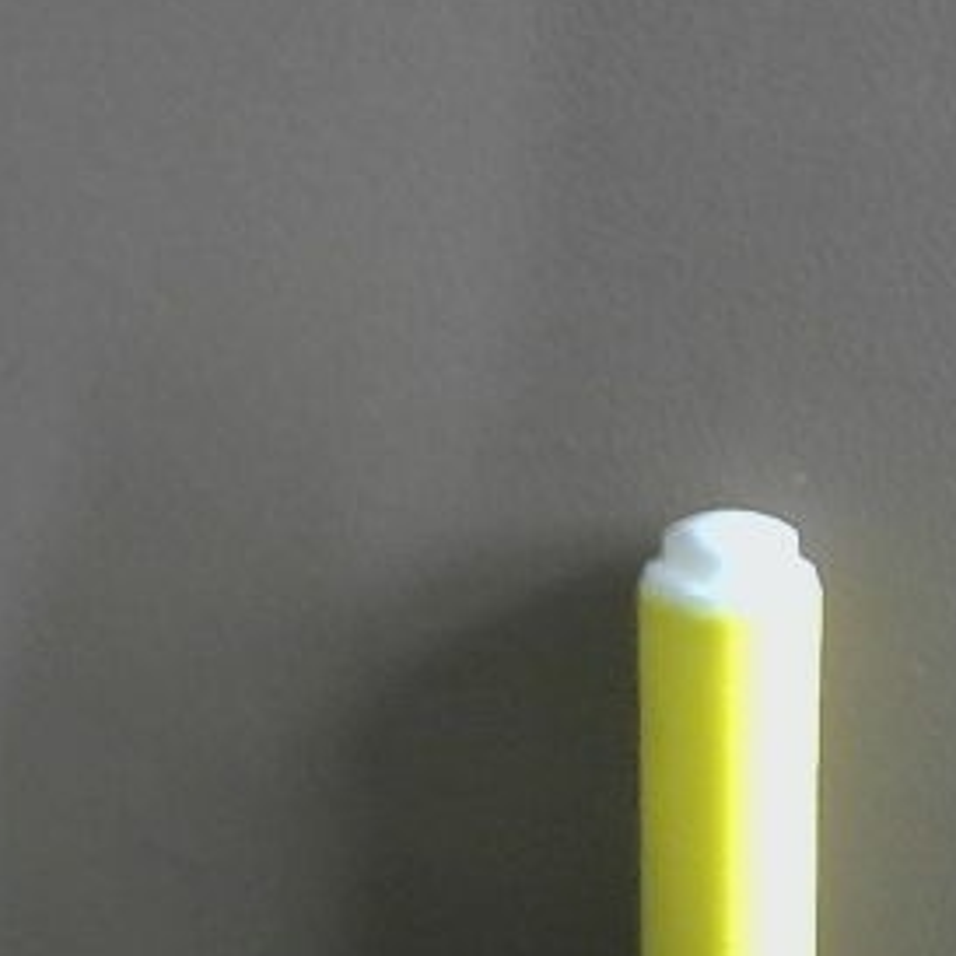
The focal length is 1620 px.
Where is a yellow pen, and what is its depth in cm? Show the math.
Position in the image: (733, 593)
Edge pixels: (642, 831), (814, 831)
Size in the image = 814 - 642 = 172 px
Actual size: about 1.6 cm
Depth = focal length * actual size / size in the image = 1620 * 1.6 / 172 = 15.1 cm
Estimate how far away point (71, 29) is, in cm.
15.1
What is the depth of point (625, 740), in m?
0.155
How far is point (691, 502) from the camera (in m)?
0.153
